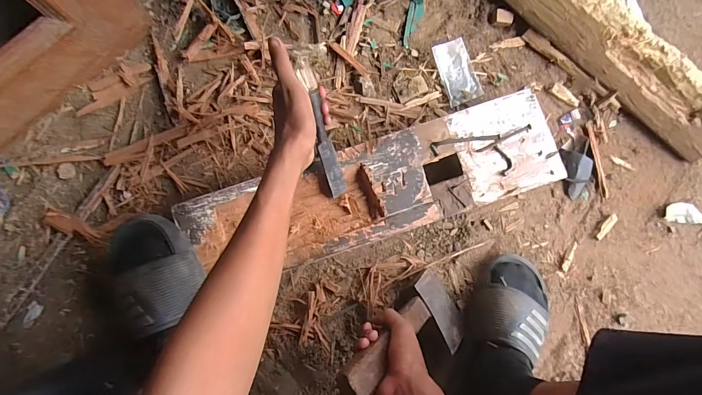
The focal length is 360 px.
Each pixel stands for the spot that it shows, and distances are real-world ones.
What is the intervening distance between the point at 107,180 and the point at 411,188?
449mm

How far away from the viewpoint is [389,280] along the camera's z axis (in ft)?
1.772

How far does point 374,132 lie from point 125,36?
406 mm

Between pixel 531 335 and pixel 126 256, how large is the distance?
537mm

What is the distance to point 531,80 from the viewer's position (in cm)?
57.8

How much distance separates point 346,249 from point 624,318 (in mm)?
446

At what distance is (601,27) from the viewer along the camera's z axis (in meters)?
0.536

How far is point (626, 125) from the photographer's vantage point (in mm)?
572

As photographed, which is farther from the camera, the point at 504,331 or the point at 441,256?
the point at 441,256

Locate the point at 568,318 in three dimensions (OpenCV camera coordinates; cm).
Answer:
(33.7, 18.8, 55.2)

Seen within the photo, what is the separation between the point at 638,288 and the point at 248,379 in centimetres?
60.2

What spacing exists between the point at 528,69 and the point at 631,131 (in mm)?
190

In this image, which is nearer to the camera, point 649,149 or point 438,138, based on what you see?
point 438,138

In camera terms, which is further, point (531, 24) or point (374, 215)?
point (531, 24)

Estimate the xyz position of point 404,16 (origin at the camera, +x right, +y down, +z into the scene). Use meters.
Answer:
(0.089, -0.299, 0.589)

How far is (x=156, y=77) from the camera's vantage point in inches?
22.15

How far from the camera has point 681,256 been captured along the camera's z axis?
56.2 centimetres

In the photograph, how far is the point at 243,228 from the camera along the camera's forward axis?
0.314m

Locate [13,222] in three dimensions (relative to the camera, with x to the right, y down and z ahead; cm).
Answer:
(-49.7, 3.6, 52.5)

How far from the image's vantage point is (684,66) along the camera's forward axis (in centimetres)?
52.9

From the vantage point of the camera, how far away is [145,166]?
534 mm
